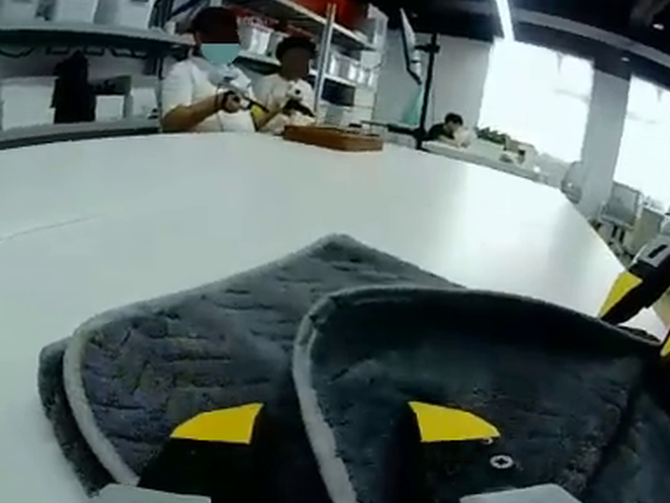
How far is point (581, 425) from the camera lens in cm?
11.9

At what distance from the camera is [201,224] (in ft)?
1.129

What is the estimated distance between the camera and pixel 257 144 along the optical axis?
40.60 inches

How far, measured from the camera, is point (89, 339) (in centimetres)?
13.0

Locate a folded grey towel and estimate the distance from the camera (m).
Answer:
(201, 350), 0.152 m

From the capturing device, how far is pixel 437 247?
1.296 feet

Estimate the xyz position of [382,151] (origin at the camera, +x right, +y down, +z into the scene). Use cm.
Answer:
(18.9, -39.3, 140.9)

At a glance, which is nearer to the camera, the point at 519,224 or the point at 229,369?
the point at 229,369

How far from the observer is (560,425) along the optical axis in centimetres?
12.1

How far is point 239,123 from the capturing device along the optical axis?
1468 millimetres

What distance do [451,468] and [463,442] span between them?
0.039 feet

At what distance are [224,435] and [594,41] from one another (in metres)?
6.430

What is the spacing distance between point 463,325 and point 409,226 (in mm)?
290

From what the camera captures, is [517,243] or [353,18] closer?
[517,243]

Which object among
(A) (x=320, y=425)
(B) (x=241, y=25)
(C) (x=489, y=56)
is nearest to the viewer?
(A) (x=320, y=425)

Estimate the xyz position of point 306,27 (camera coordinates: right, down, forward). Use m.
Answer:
(-0.314, -2.496, 3.581)

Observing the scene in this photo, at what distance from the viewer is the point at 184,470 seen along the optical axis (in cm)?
7.0

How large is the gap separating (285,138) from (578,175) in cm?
531.6
